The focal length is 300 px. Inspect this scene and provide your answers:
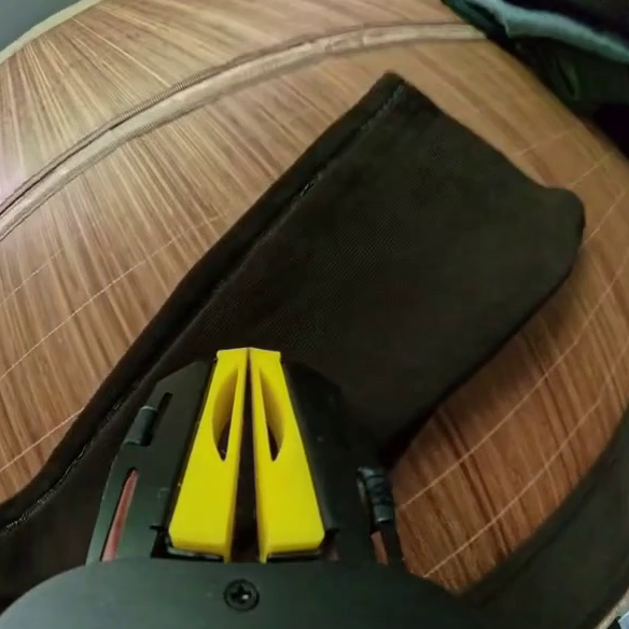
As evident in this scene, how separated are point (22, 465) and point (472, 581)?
33.6 cm

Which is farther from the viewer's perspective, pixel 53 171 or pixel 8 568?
pixel 53 171

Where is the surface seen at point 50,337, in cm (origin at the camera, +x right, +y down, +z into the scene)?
(-18.1, 1.0, 15.6)

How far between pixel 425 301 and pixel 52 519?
27.9 cm

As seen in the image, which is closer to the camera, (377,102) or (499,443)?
(499,443)

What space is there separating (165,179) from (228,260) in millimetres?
94

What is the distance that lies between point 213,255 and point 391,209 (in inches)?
4.85

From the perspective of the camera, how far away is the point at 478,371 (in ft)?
0.62

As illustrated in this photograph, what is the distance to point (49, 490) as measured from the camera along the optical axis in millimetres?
119

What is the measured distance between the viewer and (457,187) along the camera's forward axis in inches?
8.73

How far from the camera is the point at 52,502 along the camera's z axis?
115 mm

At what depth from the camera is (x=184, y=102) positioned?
0.23 m

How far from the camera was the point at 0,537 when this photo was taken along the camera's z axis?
0.309ft

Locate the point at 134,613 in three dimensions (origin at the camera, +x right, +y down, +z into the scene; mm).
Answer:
(-28, 51, 28)

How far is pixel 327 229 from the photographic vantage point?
194mm

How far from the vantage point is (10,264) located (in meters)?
0.17

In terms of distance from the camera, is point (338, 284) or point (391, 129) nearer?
point (338, 284)

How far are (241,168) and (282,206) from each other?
0.05 m

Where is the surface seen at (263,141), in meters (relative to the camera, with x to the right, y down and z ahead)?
(-0.034, -0.137, 0.220)

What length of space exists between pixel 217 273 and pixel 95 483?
0.15 meters

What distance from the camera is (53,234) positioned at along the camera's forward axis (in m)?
0.18
